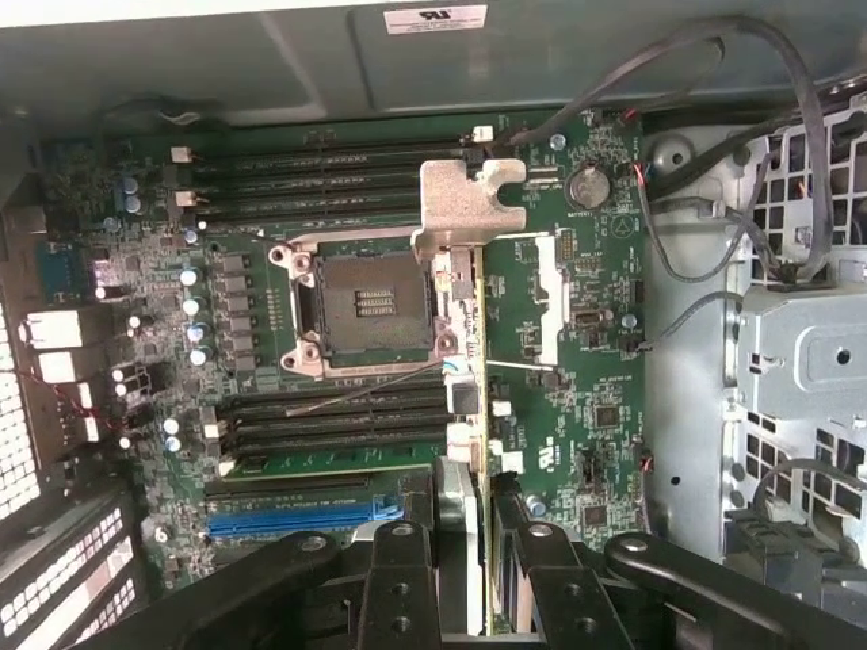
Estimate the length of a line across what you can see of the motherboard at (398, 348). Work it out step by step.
Real size ≈ 30.4 cm
Endpoints: (38, 370), (643, 334)
Apparent size = √((643 - 38)² + (370 - 334)²) = 606 px
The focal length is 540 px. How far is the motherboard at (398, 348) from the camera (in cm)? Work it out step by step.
Distance from the camera = focal length × real size / apparent size = 540 × 30.4 / 606 = 27.1 cm
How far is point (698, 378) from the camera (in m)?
0.310
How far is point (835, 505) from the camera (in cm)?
24.2
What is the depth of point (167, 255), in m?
0.272
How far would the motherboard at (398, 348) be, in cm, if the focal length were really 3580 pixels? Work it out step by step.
Distance from the camera = focal length × real size / apparent size = 3580 × 30.4 / 606 = 179.6 cm
